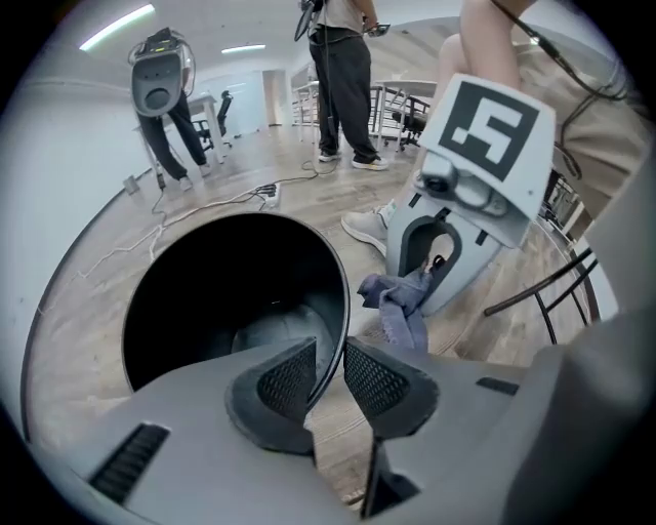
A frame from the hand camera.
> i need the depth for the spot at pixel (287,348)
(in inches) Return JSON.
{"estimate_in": 3.5}
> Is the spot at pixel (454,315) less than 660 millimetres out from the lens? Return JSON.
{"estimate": true}
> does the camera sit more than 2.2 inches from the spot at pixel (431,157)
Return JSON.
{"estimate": true}
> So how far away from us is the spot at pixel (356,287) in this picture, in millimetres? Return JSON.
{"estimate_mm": 411}
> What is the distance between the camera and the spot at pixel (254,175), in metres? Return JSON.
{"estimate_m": 0.967}
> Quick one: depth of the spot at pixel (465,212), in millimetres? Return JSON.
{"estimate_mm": 95}
